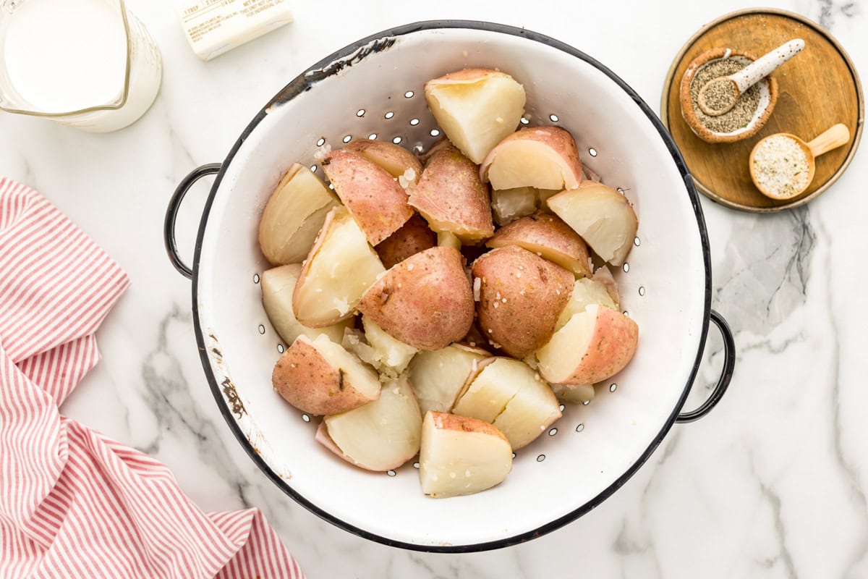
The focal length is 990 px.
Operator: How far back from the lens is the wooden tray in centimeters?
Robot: 64.3 cm or so.
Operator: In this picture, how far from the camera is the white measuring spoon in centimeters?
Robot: It's 62.2 cm away.
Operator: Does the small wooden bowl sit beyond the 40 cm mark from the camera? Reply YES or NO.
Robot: YES
